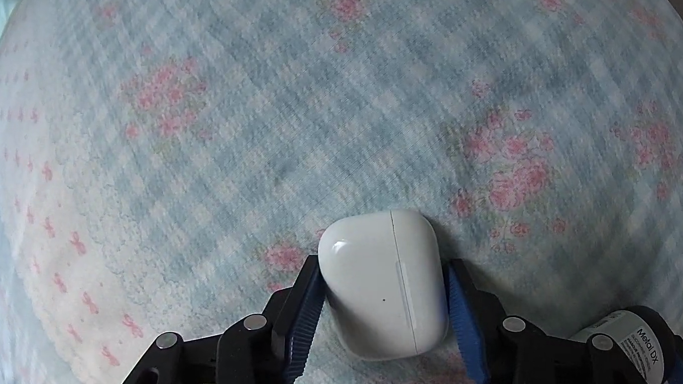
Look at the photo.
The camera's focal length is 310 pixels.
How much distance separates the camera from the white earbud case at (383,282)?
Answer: approximately 10.4 cm
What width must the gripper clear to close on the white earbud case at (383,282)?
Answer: approximately 4.2 cm
